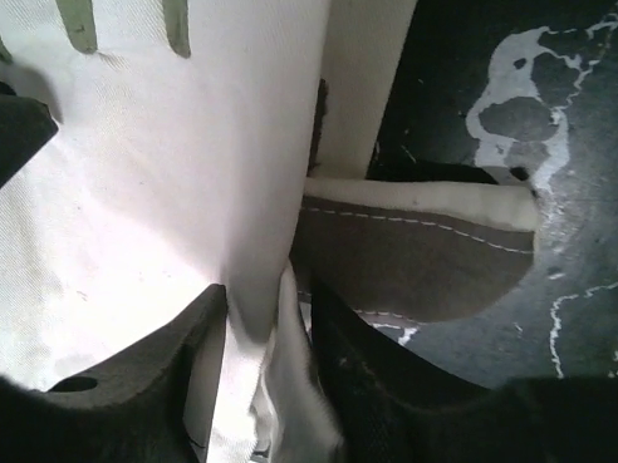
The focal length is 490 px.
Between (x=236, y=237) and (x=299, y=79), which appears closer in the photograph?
(x=299, y=79)

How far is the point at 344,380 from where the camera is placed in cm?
9.0

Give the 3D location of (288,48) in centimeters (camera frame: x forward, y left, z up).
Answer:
(11.1, 0.5, 4.1)

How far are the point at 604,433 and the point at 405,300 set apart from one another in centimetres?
11.1

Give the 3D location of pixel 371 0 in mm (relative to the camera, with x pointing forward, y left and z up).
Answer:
(117, -15, 55)

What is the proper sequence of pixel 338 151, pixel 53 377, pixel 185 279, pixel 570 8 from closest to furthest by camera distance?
pixel 570 8 < pixel 338 151 < pixel 185 279 < pixel 53 377

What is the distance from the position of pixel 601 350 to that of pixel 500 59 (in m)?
0.094

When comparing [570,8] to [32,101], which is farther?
[32,101]

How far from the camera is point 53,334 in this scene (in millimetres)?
195

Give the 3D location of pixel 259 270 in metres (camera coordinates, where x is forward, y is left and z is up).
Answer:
(0.138, 0.014, -0.011)

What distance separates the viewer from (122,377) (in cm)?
7.7

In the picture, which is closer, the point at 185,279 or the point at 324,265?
the point at 324,265

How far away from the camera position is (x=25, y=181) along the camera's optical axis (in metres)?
0.158

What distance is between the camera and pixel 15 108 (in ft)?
0.432

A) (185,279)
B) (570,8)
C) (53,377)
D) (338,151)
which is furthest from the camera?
(53,377)

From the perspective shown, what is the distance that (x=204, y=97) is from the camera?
0.129m

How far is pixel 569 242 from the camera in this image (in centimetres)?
13.7

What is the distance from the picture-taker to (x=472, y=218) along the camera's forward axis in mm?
129

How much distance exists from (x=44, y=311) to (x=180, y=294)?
0.204ft

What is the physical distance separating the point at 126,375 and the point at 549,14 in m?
0.113

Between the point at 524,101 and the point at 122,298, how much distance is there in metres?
0.145

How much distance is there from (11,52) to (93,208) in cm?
5.2

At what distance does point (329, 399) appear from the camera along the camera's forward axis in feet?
0.341
